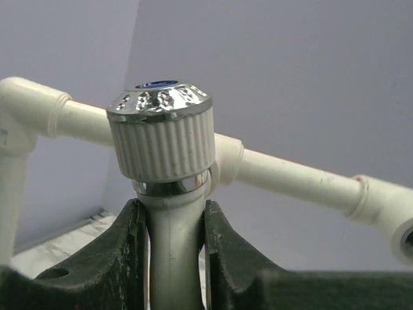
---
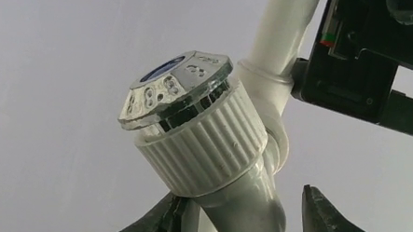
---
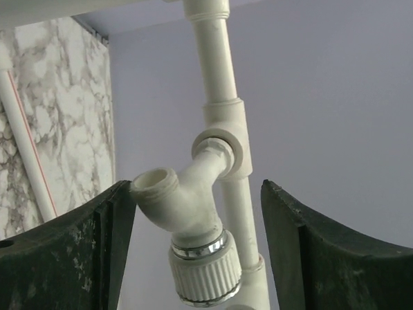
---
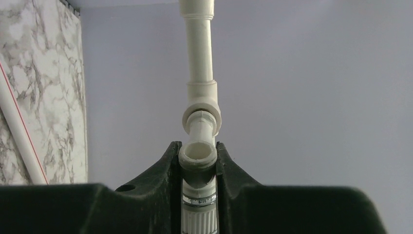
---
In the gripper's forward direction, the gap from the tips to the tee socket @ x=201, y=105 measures 0.06 m.
